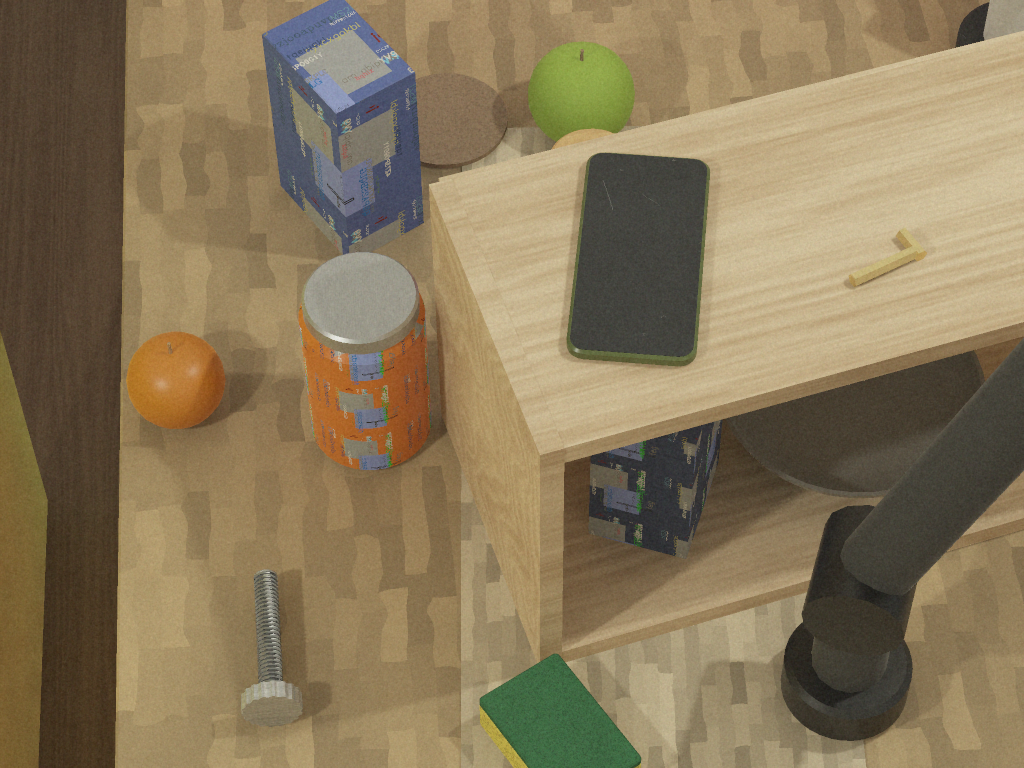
camera-to-jar at (366, 360) distance (metres) ... 1.60
camera-to-bolt at (271, 688) distance (metres) ... 1.56
camera-to-phone at (639, 260) distance (metres) ... 1.49
camera-to-box at (345, 126) distance (metres) ... 1.70
